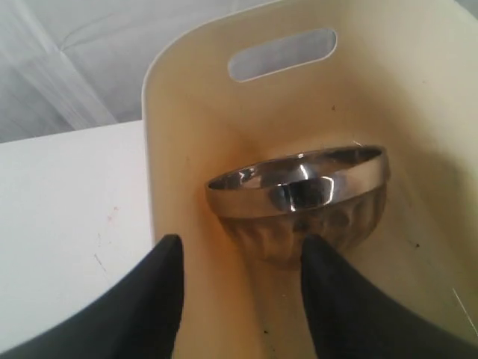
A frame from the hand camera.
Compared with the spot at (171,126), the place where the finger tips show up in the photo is lower.
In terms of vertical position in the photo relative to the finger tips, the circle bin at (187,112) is further up.
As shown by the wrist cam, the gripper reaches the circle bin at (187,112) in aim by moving up.
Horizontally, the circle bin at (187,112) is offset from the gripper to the left.
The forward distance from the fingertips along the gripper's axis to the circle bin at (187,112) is 6 inches.
